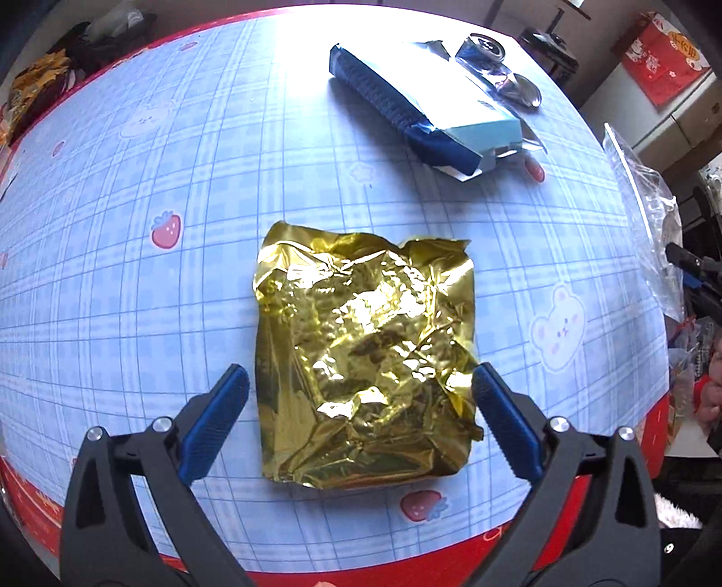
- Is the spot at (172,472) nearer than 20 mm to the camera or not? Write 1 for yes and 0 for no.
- 0
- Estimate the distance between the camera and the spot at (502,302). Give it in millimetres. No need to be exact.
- 160 mm
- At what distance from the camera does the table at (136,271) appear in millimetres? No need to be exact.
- 136 mm
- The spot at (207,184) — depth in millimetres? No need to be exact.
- 157 mm
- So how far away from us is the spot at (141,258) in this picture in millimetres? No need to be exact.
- 138 mm
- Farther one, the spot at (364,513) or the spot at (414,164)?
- The spot at (414,164)
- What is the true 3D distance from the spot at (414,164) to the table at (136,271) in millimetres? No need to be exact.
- 203 mm
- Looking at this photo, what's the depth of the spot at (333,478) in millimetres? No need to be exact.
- 100 mm
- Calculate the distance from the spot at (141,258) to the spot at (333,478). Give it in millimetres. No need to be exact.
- 171 mm
